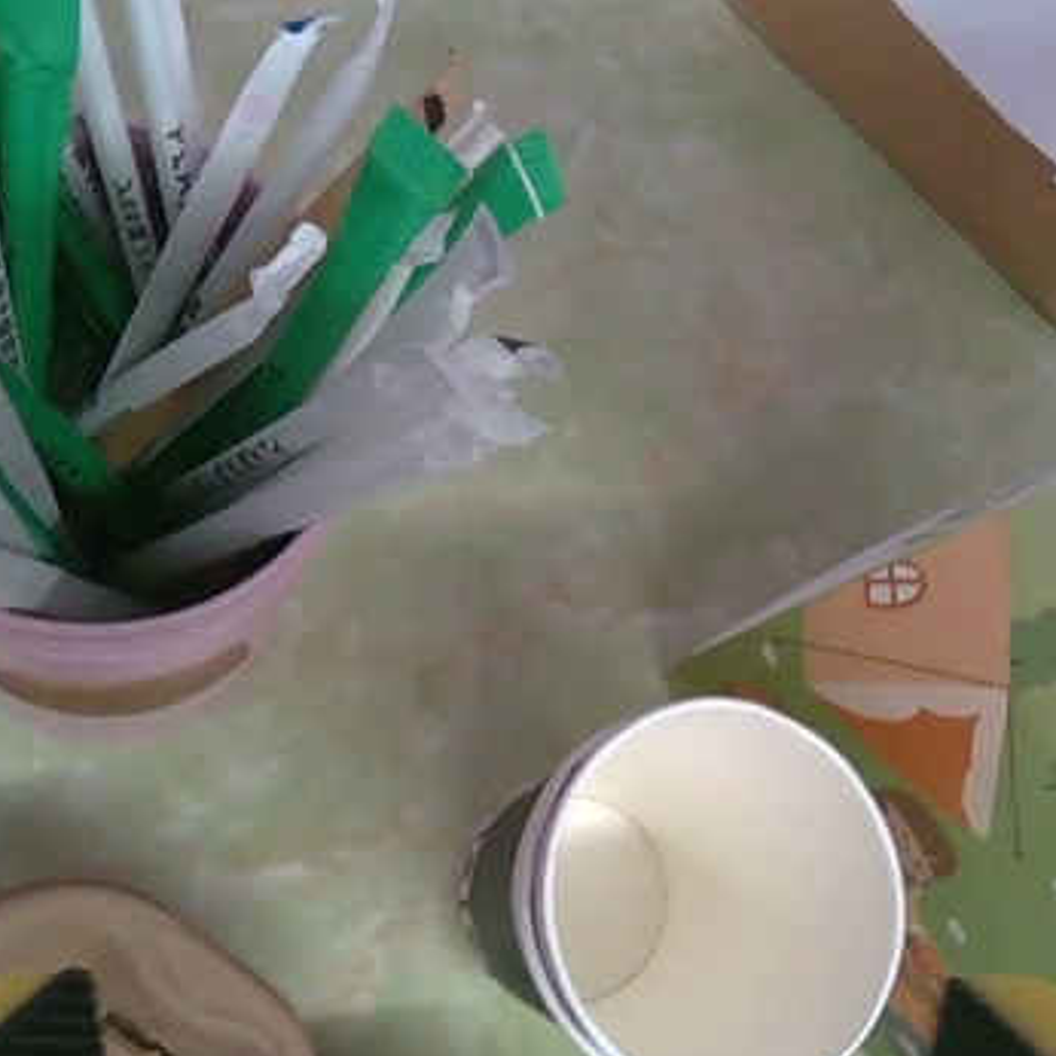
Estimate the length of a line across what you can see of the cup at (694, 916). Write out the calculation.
True span ≈ 9.1 cm
Edge pixels: (571, 1040), (847, 764)
Apparent span = √((847 - 571)² + (1040 - 764)²) = 390 px
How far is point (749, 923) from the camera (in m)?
0.327
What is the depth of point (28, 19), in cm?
18.7
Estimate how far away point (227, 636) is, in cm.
25.2
